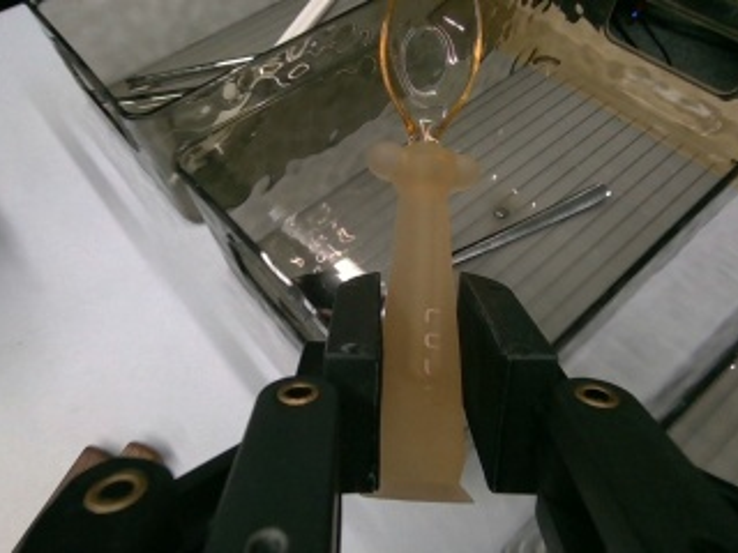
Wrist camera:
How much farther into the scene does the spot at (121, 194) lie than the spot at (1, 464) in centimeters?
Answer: 8 centimetres.
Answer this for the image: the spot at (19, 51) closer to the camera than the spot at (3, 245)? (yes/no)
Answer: No.
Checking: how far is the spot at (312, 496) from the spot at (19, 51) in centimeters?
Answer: 45 centimetres.
